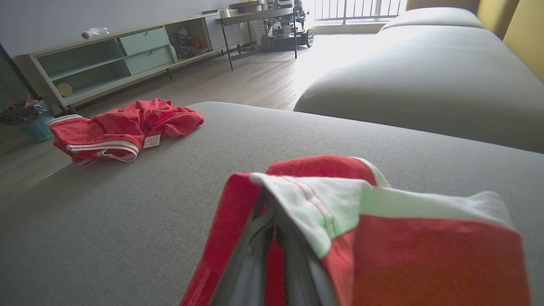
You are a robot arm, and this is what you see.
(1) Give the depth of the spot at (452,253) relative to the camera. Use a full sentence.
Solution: The depth of the spot at (452,253) is 9 cm.
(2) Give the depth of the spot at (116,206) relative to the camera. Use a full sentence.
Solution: The depth of the spot at (116,206) is 24 cm.
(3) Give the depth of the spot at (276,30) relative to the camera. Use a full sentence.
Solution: The depth of the spot at (276,30) is 283 cm.
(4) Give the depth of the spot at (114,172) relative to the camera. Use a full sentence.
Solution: The depth of the spot at (114,172) is 30 cm.
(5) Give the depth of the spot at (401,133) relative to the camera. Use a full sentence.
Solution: The depth of the spot at (401,133) is 29 cm.
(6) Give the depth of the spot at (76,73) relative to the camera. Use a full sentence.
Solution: The depth of the spot at (76,73) is 164 cm.
